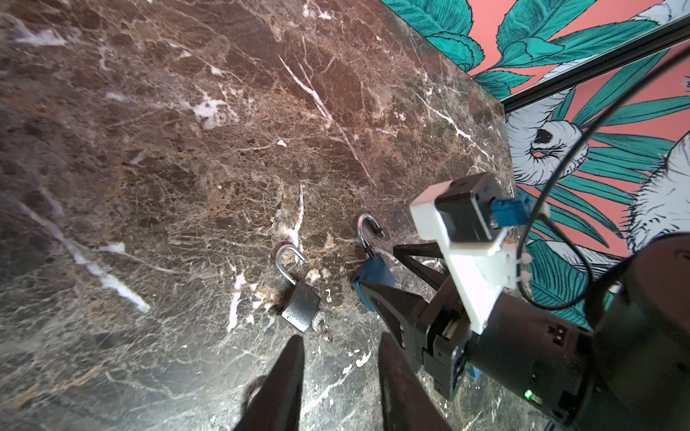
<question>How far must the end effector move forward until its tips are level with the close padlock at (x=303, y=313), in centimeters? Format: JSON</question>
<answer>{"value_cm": 8}</answer>
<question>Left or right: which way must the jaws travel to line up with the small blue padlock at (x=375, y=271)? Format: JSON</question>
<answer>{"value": "right"}</answer>
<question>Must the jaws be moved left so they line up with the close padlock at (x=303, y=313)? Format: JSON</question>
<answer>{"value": true}</answer>
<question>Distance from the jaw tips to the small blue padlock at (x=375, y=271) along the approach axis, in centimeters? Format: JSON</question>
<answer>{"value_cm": 14}</answer>
